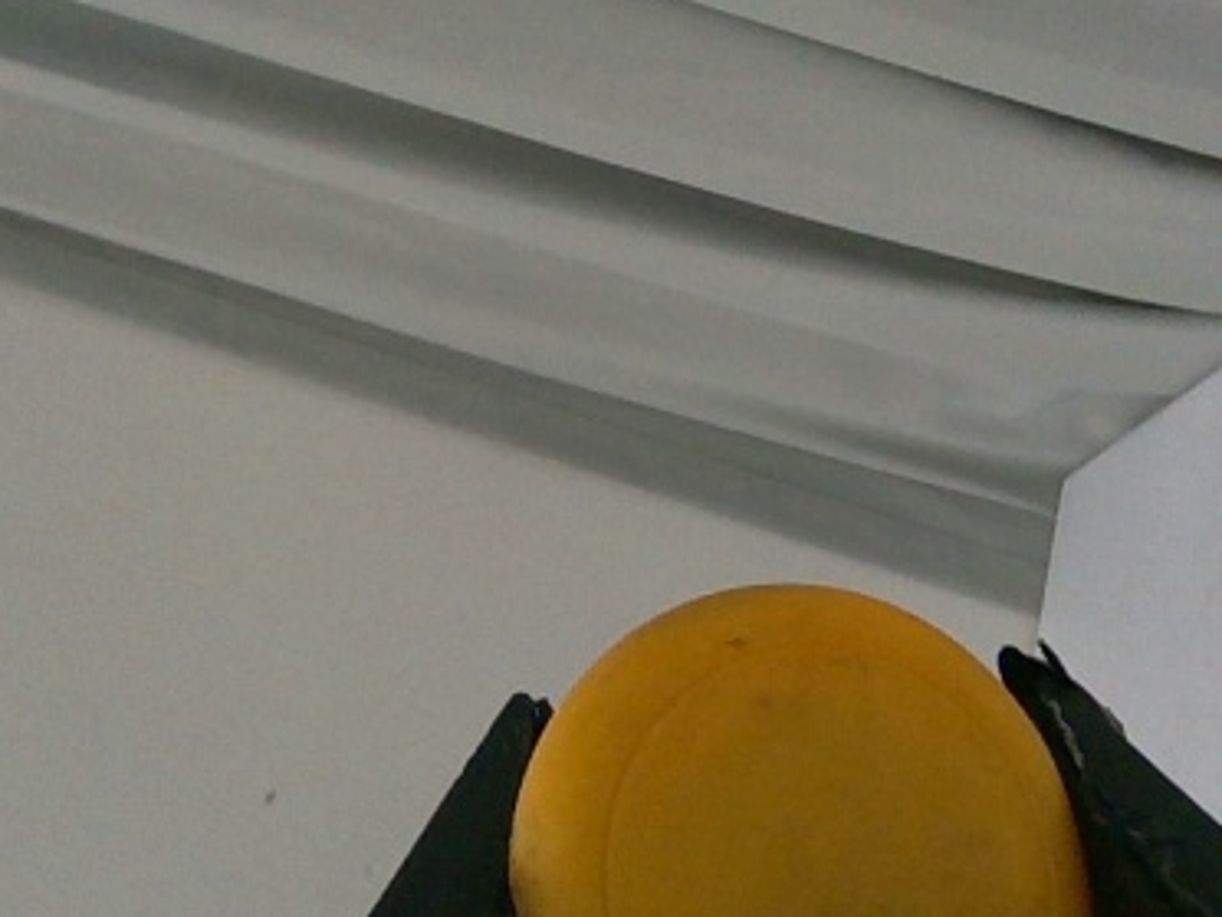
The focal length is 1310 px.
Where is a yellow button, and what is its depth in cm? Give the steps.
Location: (803, 905)
Endpoints: (514, 889), (1085, 889)
Apparent span = 1085 - 514 = 571 px
Physical span: about 3.5 cm
Depth = focal length * physical span / apparent span = 1310 * 3.5 / 571 = 8.0 cm
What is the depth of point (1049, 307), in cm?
63.7
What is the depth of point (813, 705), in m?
0.080
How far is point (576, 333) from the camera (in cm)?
76.5
